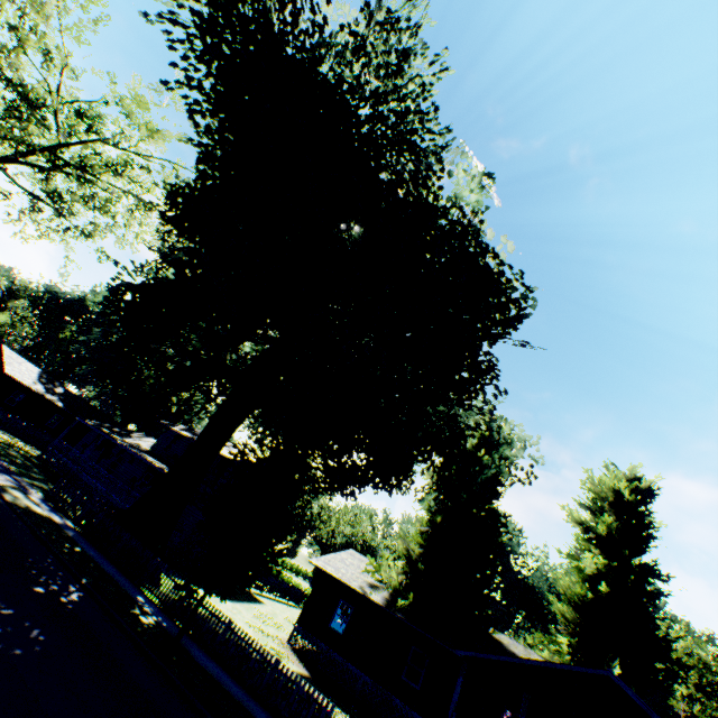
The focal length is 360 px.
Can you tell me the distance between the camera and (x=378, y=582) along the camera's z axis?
24.4 metres

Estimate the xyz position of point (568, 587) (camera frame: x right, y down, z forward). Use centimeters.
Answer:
(1711, 1867, 2936)

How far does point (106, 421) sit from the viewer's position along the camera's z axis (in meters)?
51.2

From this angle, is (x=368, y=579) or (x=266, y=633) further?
(x=368, y=579)

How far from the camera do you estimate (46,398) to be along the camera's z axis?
42500mm

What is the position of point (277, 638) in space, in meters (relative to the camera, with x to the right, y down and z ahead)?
(-4.92, 16.93, 21.72)

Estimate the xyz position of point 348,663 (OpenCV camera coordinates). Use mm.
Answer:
(-616, 17605, 20750)

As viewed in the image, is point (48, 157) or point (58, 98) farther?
point (48, 157)

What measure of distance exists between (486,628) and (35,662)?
75.9 feet

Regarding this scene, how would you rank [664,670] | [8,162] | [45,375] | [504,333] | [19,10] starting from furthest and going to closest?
[45,375] → [664,670] → [8,162] → [19,10] → [504,333]

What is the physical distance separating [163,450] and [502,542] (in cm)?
3194

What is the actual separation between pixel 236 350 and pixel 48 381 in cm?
4055

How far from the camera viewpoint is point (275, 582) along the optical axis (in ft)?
120

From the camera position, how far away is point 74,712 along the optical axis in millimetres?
7172

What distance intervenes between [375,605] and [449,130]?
1029 inches

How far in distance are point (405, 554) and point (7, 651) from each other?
848 inches

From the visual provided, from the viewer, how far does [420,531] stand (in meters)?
26.2

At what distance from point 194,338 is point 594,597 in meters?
35.6

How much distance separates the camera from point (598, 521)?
3092cm

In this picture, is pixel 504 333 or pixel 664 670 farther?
pixel 664 670

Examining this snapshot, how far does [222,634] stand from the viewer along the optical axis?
1391 cm

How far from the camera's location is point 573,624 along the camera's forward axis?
28.0 metres

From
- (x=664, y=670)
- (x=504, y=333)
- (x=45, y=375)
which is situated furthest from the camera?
(x=45, y=375)
